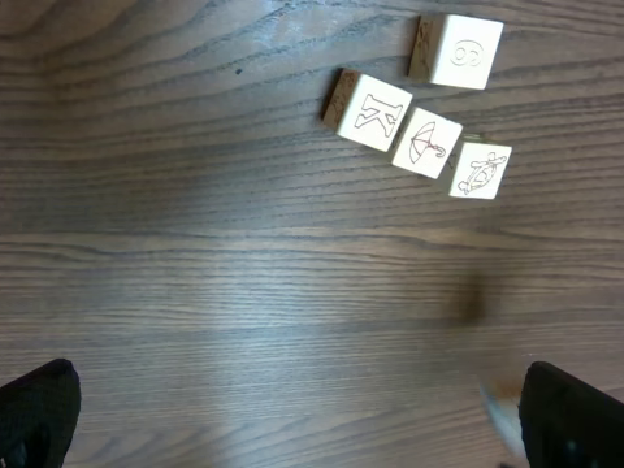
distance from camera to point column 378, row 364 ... 32.1 cm.
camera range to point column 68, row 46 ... 18.6 cm.
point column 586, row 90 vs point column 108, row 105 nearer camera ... Point column 108, row 105.
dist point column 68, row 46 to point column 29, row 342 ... 17.3 cm.
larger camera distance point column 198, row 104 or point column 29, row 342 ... Point column 29, row 342.
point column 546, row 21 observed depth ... 23.4 cm.
